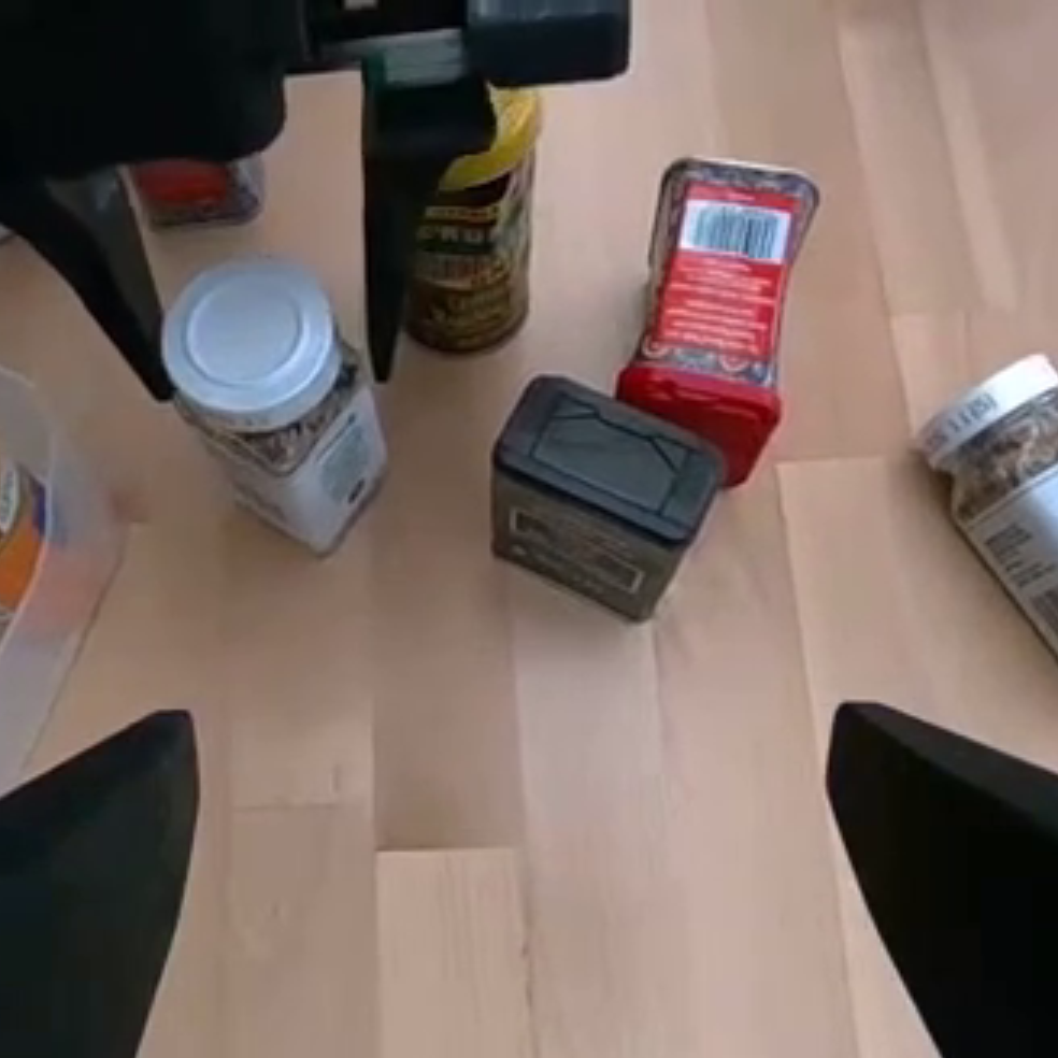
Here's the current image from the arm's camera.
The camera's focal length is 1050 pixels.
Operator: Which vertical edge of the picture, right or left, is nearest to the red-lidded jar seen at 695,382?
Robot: right
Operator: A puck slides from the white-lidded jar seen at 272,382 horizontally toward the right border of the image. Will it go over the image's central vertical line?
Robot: yes
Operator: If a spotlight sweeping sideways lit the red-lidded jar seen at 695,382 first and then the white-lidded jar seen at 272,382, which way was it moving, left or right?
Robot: left
